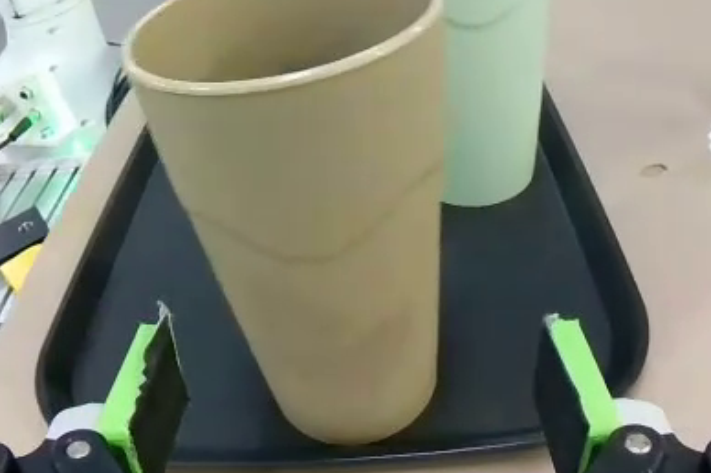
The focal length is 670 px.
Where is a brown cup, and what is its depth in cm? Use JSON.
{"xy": [297, 92], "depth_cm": 14.0}
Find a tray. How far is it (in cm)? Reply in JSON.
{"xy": [526, 257], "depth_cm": 30.1}
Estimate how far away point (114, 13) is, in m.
3.454
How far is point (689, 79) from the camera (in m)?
0.415
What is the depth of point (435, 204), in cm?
19.2
